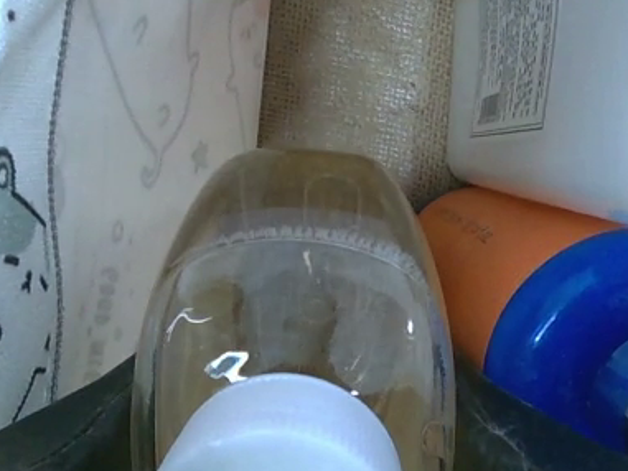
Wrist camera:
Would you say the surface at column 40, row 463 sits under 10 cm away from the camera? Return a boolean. true
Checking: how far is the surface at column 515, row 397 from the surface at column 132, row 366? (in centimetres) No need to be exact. The vector from the surface at column 515, row 397 to the surface at column 132, row 366 has a length of 7 cm.
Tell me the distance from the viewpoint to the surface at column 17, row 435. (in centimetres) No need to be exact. The estimated depth of the surface at column 17, row 435 from the camera is 9 cm.
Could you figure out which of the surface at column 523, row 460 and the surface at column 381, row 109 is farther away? Of the pair the surface at column 523, row 460 and the surface at column 381, row 109, the one farther out is the surface at column 381, row 109.
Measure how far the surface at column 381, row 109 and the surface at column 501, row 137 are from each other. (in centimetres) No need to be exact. In the real scene, the surface at column 381, row 109 and the surface at column 501, row 137 are separated by 9 cm, point to point.
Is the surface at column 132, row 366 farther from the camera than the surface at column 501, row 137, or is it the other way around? Of the surface at column 132, row 366 and the surface at column 501, row 137, the one with the larger depth is the surface at column 501, row 137.
